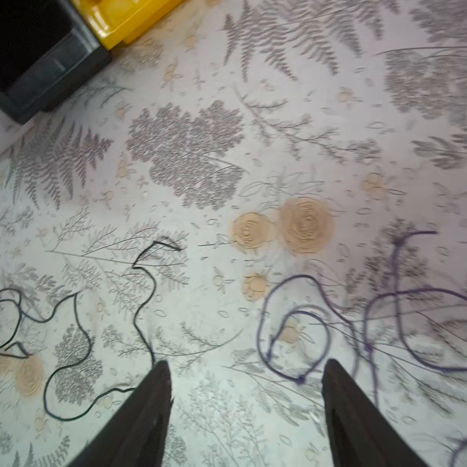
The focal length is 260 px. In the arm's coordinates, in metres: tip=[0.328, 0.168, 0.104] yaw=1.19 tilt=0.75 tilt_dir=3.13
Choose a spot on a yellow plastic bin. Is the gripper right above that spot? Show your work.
Yellow plastic bin: at (117, 20)
Where the gripper would land: (286, 335)
Error right in the image ~ -0.134 m
Error up in the image ~ 0.247 m
Image right, in the arm's axes = (cos(yaw), sin(yaw)) = (cos(1.19), sin(1.19)) = (0.372, 0.928)
Image up, in the arm's axes = (-sin(yaw), cos(yaw)) = (-0.928, 0.372)
Move = error right * image right + error up * image up = -0.134 * (0.372, 0.928) + 0.247 * (-0.928, 0.372) = (-0.279, -0.032) m
New position = tip + move = (0.328, 0.168) + (-0.279, -0.032) = (0.049, 0.136) m
Length of the move = sqrt((-0.279)**2 + (-0.032)**2) = 0.281 m
Lined up (within 0.02 m)? 0.281 >= 0.02, so no
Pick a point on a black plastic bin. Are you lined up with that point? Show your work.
Black plastic bin: at (50, 46)
Where the gripper would land: (286, 335)
Error right in the image ~ -0.202 m
Error up in the image ~ 0.235 m
Image right, in the arm's axes = (cos(yaw), sin(yaw)) = (cos(1.19), sin(1.19)) = (0.372, 0.928)
Image up, in the arm's axes = (-sin(yaw), cos(yaw)) = (-0.928, 0.372)
Move = error right * image right + error up * image up = -0.202 * (0.372, 0.928) + 0.235 * (-0.928, 0.372) = (-0.293, -0.100) m
New position = tip + move = (0.328, 0.168) + (-0.293, -0.100) = (0.035, 0.068) m
Length of the move = sqrt((-0.293)**2 + (-0.100)**2) = 0.310 m
Lined up (within 0.02 m)? 0.310 >= 0.02, so no
